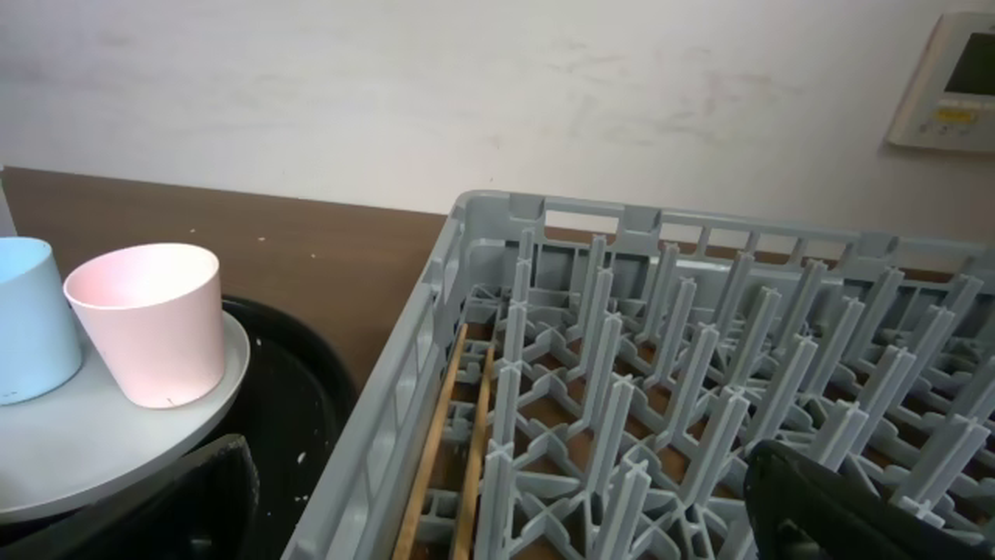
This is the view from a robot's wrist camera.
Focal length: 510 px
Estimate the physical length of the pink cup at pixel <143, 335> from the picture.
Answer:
Around 100 mm long.
